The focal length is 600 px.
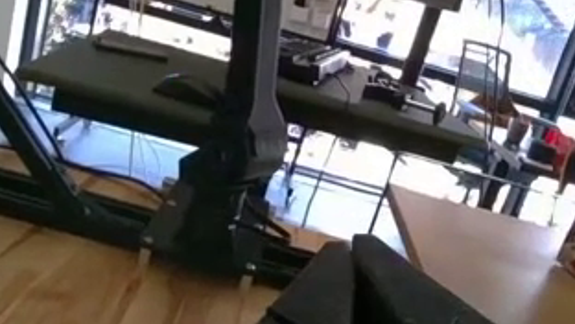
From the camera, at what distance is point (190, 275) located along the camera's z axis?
2.017 feet

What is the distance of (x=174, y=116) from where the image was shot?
0.96 meters

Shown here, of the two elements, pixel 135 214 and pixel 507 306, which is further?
pixel 135 214

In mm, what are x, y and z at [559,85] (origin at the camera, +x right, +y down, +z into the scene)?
(1621, -456, 3520)

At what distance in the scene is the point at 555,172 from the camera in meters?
2.33

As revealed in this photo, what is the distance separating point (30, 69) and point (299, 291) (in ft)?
3.21

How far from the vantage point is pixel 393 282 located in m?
0.08

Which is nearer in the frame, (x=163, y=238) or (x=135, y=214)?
(x=163, y=238)

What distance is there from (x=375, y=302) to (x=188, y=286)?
1.753 ft

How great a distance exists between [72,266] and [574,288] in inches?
17.33

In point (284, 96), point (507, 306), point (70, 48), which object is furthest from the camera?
point (70, 48)

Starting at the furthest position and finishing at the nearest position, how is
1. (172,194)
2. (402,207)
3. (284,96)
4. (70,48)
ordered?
1. (70,48)
2. (284,96)
3. (172,194)
4. (402,207)

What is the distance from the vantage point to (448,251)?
0.46 m

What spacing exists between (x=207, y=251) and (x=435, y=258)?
0.27 meters

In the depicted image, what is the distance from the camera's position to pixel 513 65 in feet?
11.68

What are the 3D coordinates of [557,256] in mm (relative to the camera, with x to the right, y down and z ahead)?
(228, 80, 500)

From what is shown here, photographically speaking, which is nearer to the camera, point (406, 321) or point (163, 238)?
point (406, 321)

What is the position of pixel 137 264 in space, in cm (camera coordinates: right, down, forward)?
(-15.2, 10.3, 61.0)

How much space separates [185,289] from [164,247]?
51 millimetres

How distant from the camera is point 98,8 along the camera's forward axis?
343.7cm

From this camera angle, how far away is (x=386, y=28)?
3.31 m

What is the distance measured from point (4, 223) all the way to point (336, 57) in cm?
76.8

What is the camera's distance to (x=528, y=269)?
0.47 metres
